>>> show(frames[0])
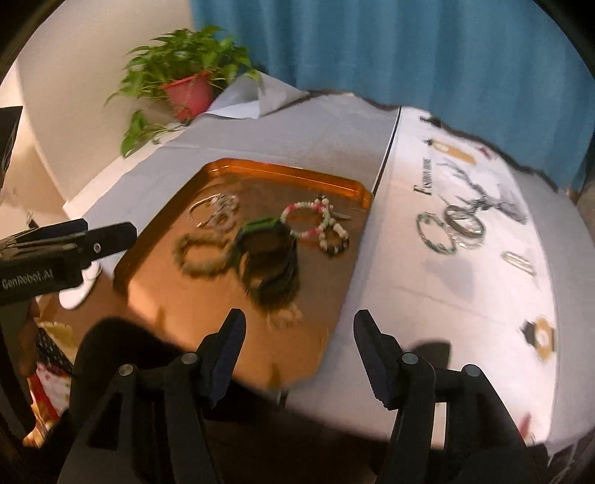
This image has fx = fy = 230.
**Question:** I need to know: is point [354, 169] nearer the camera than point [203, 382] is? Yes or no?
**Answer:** No

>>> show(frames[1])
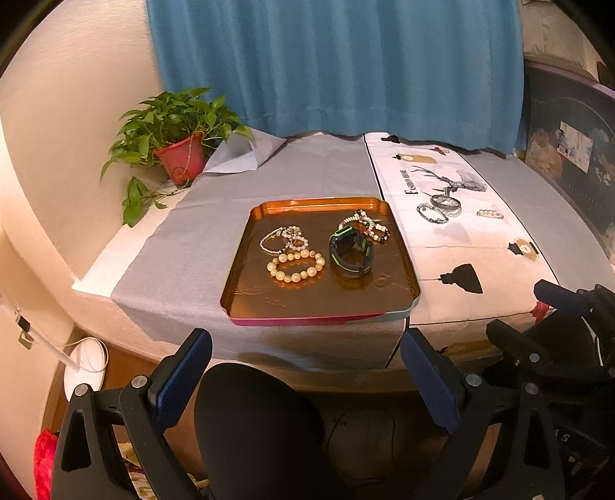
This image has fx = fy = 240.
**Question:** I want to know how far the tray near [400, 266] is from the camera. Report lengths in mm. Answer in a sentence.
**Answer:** The tray near [400, 266] is at a depth of 319 millimetres.

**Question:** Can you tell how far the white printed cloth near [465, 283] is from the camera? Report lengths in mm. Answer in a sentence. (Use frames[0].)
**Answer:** From the lens, the white printed cloth near [465, 283] is about 194 millimetres away.

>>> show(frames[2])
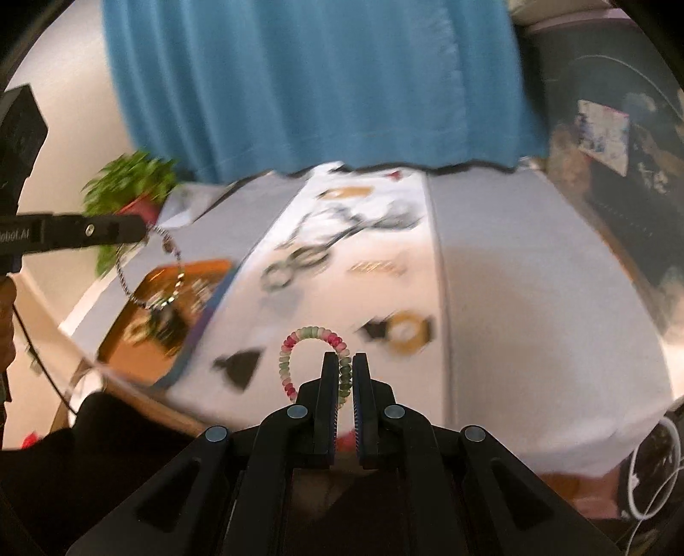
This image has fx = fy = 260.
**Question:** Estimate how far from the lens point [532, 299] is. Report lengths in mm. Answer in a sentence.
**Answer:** Measured from the camera, point [532, 299] is 264 millimetres away.

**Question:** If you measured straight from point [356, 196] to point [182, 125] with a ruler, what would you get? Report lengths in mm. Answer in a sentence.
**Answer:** A straight line from point [356, 196] to point [182, 125] would be 624 millimetres long.

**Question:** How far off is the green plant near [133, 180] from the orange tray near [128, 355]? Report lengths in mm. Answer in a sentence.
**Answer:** The distance separating the orange tray near [128, 355] and the green plant near [133, 180] is roughly 586 millimetres.

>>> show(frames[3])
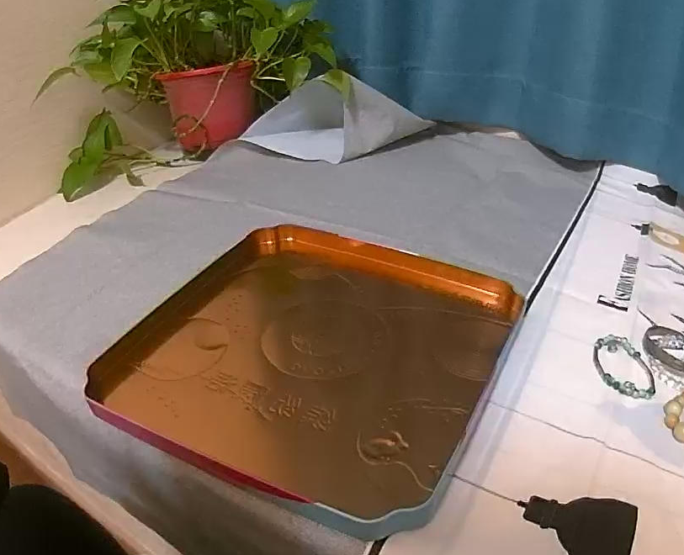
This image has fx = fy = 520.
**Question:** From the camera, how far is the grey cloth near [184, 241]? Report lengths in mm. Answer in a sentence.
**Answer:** Along the camera's viewing axis, the grey cloth near [184, 241] is 521 millimetres out.

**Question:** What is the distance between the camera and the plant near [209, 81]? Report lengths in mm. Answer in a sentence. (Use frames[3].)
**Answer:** Looking through the camera, the plant near [209, 81] is about 686 millimetres away.

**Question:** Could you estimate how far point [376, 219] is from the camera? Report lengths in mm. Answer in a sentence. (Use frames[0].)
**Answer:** The scene depth at point [376, 219] is 256 millimetres.

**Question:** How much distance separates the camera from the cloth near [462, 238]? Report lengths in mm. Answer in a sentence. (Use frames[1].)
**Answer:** The distance between the camera and the cloth near [462, 238] comes out to 347 millimetres.

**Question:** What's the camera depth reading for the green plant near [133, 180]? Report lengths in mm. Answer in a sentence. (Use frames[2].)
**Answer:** The estimated depth of the green plant near [133, 180] from the camera is 565 millimetres.

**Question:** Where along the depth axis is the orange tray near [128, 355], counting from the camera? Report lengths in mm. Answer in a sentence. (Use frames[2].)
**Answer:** The scene depth at the orange tray near [128, 355] is 319 millimetres.

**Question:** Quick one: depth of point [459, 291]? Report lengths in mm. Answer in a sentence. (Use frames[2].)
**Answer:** Point [459, 291] has a depth from the camera of 299 millimetres.

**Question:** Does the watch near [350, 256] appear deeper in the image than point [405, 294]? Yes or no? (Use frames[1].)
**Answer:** Yes

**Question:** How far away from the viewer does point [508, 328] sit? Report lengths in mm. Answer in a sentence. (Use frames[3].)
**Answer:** Seen from the camera, point [508, 328] lies at a depth of 378 millimetres.

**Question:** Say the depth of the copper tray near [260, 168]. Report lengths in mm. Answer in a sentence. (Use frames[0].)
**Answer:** The depth of the copper tray near [260, 168] is 319 millimetres.

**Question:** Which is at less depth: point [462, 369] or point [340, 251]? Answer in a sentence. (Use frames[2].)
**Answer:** For point [462, 369] versus point [340, 251], closer to the camera is point [462, 369].

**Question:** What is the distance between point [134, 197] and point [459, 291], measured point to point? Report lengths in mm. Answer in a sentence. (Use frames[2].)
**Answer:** The vector from point [134, 197] to point [459, 291] has a length of 911 millimetres.

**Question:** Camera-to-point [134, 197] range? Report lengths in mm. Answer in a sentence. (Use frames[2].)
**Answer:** Relative to the camera, point [134, 197] sits at a depth of 604 millimetres.

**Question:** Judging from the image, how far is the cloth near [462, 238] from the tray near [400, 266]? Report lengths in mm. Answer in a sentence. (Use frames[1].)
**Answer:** The real-world distance between the cloth near [462, 238] and the tray near [400, 266] is approximately 143 millimetres.

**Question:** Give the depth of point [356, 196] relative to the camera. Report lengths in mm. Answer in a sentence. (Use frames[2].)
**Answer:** Along the camera's viewing axis, point [356, 196] is 550 millimetres out.

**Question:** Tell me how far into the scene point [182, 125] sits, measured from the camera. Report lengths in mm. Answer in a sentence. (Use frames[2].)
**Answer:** The camera sees point [182, 125] at a depth of 596 millimetres.

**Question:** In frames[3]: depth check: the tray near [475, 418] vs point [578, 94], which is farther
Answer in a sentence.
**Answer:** Given the tray near [475, 418] and point [578, 94], the farther one from the lens is point [578, 94].

